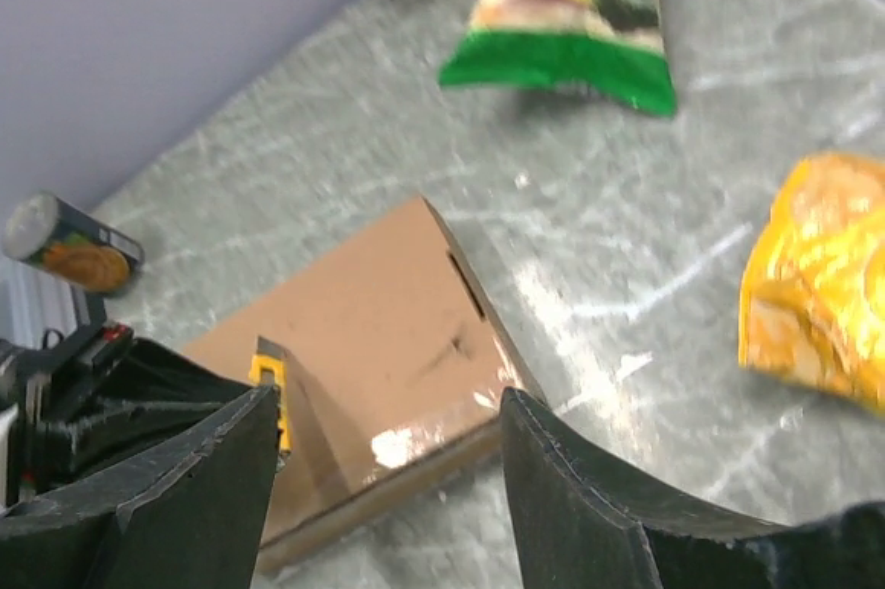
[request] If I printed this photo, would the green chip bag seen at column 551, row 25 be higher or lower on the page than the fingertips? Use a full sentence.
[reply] The green chip bag seen at column 551, row 25 is higher in the photo.
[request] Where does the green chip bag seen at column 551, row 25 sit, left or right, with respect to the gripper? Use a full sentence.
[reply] For alignment with the green chip bag seen at column 551, row 25, the direction of travel is right.
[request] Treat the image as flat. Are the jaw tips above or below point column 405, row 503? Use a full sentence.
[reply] In the image, the jaw tips are above point column 405, row 503.
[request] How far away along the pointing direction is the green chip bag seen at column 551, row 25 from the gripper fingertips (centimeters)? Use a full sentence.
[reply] The remaining forward travel before the fingers are even with the green chip bag seen at column 551, row 25 is 36.3 cm.
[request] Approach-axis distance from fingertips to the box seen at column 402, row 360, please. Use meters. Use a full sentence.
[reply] To be level with the box seen at column 402, row 360, the gripper must still advance 0.164 m.
